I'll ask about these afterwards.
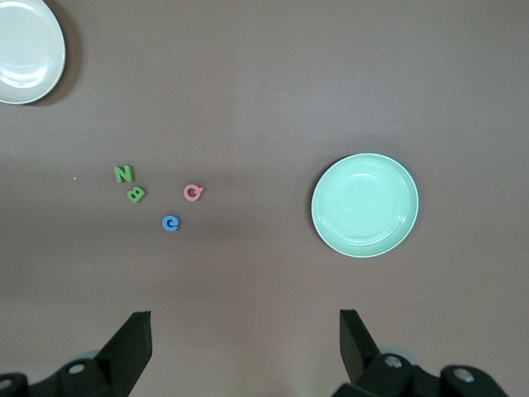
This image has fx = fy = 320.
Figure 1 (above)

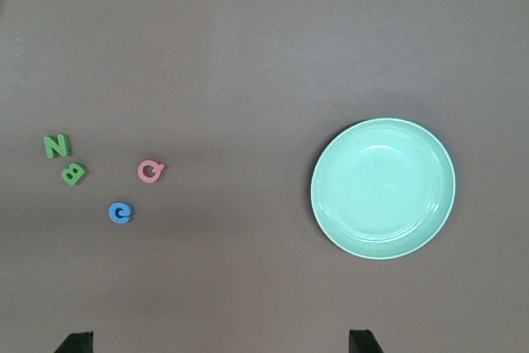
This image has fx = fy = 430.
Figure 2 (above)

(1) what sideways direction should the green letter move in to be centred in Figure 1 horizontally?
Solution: right
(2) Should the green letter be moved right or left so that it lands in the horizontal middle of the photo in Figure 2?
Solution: right
